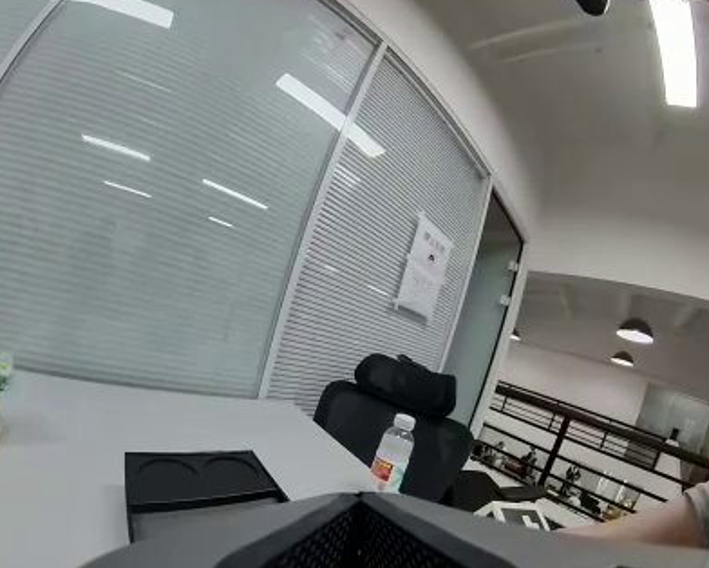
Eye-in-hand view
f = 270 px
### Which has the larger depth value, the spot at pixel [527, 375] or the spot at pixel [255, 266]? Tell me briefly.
The spot at pixel [527, 375], by depth.

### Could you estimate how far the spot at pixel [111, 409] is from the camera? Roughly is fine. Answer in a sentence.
I'd say 476 millimeters.

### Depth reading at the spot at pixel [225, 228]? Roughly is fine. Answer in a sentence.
I'd say 845 millimeters.

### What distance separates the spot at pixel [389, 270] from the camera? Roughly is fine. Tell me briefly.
Roughly 1317 millimeters from the viewpoint.

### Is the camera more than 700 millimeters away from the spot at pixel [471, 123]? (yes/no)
Yes

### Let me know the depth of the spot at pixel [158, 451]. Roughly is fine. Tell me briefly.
Close to 394 millimeters.

